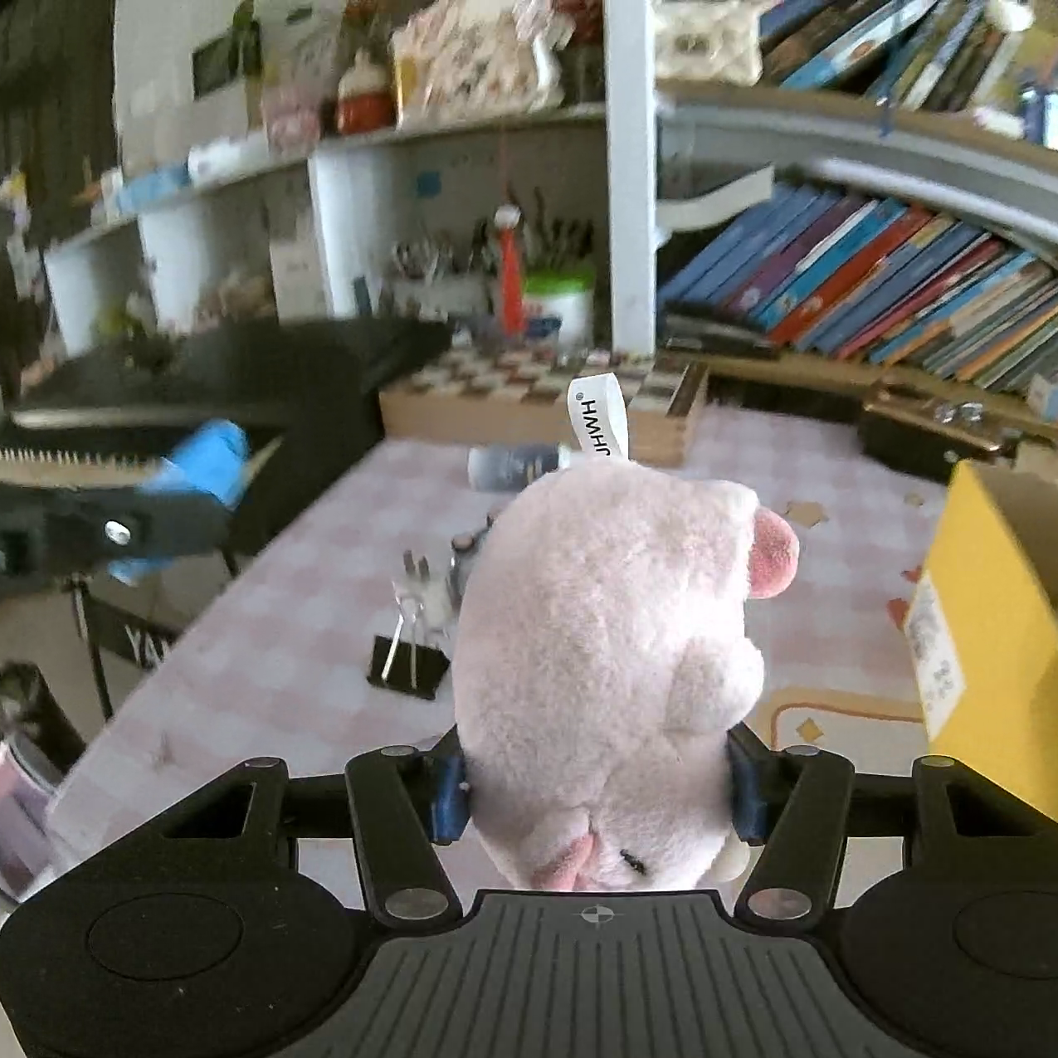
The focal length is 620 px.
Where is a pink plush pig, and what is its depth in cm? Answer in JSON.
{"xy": [611, 663], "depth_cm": 10.4}
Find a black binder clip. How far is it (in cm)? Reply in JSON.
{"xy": [407, 659], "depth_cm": 31.9}
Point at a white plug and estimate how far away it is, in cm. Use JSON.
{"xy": [419, 593], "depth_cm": 34.6}
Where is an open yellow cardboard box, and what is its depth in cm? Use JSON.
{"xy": [1007, 663], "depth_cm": 21.1}
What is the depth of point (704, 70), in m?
0.420
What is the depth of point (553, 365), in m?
0.571
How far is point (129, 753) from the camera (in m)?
0.273
